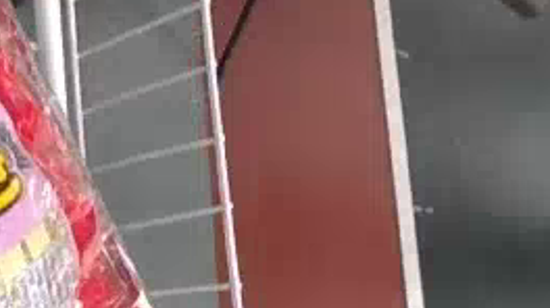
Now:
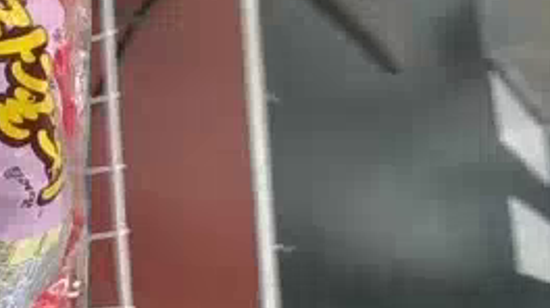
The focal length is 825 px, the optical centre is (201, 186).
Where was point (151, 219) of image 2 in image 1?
[284, 187]
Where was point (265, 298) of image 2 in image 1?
[407, 262]
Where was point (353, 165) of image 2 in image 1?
[495, 120]
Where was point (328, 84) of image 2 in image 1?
[464, 37]
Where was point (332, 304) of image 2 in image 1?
[478, 267]
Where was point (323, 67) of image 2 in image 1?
[459, 20]
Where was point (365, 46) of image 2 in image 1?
out of view
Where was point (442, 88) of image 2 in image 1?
out of view
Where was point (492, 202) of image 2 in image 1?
out of view
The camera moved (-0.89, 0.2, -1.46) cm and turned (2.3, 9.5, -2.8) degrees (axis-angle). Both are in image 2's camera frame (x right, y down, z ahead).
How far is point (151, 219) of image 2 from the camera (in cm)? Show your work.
In image 1: (284, 187)
Lens distortion: small
Corrected for the turn = (284, 187) rotated by (-2.3, -9.5, 2.8) degrees = (146, 221)
Shift in x = 146 - 151 = -5 px, too small to triangulate
Depth by eye: about 209.2 cm
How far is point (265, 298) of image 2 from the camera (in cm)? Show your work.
In image 1: (407, 262)
Lens distortion: small
Corrected for the turn = (407, 262) rotated by (-2.3, -9.5, 2.8) degrees = (262, 300)
Shift in x = 262 - 265 = -3 px, too small to triangulate
Depth by eye: about 251.9 cm
